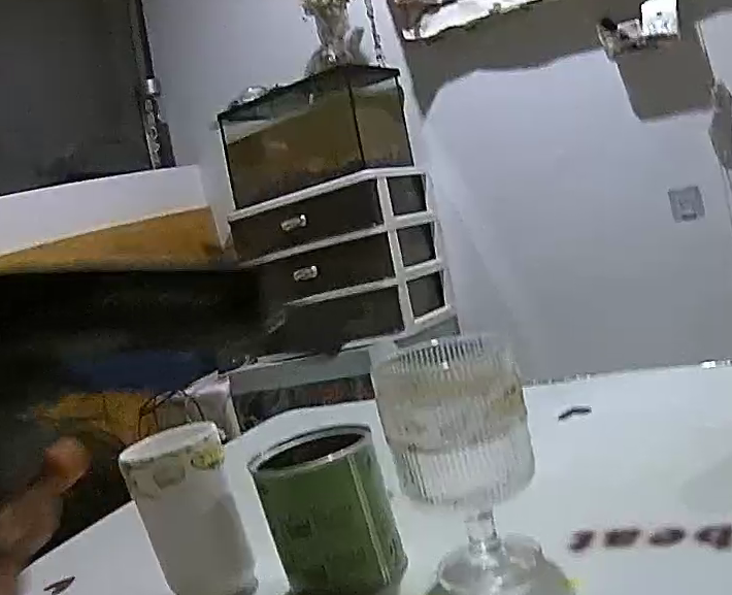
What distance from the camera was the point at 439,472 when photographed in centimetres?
36.1

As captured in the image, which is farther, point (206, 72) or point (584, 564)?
point (206, 72)

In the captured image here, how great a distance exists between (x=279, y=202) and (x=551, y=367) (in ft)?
1.910

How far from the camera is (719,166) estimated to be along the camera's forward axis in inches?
45.96

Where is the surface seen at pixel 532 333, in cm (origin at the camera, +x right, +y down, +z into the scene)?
(30.8, 6.6, 140.3)

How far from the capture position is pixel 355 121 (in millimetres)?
1297

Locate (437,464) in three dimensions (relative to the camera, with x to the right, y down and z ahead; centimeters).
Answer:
(3.4, 7.9, 35.9)

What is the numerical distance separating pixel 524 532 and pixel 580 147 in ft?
3.247

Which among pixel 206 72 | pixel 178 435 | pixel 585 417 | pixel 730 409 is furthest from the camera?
pixel 206 72

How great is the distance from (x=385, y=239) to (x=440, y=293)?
208mm

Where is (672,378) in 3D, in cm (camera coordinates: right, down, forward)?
(27.5, 7.0, 65.0)

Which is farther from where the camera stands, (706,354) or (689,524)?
(706,354)

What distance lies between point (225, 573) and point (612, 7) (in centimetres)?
112.7

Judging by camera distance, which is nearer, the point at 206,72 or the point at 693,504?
the point at 693,504

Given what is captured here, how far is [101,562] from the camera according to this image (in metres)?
0.578

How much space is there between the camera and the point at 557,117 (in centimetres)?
130.0

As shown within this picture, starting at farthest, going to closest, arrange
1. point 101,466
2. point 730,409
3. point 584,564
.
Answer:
1. point 101,466
2. point 730,409
3. point 584,564

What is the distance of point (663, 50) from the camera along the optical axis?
3.863 feet

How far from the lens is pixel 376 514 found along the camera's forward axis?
0.410 metres

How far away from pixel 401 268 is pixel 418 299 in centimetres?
6.8

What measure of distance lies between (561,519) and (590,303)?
0.955m

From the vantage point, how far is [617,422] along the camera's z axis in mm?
580

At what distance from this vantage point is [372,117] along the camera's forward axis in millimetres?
1347
